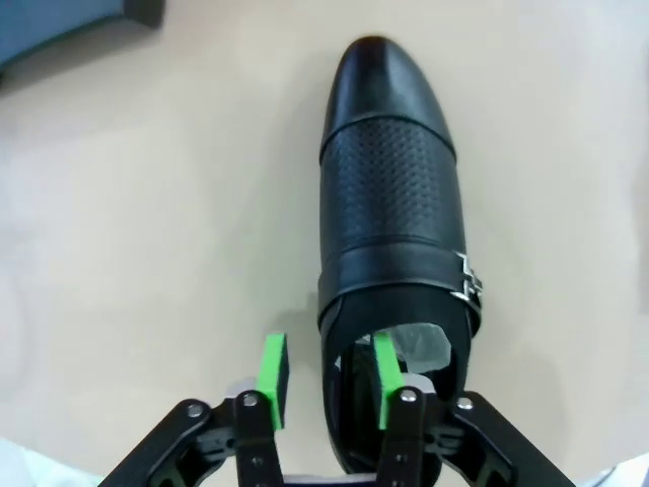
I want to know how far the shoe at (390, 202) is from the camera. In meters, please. 0.18 m
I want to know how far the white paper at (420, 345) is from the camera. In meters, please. 0.16 m
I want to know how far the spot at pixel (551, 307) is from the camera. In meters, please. 0.24 m
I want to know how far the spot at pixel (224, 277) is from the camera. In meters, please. 0.25 m
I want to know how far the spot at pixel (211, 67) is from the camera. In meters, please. 0.24 m
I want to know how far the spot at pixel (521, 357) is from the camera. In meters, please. 0.24 m
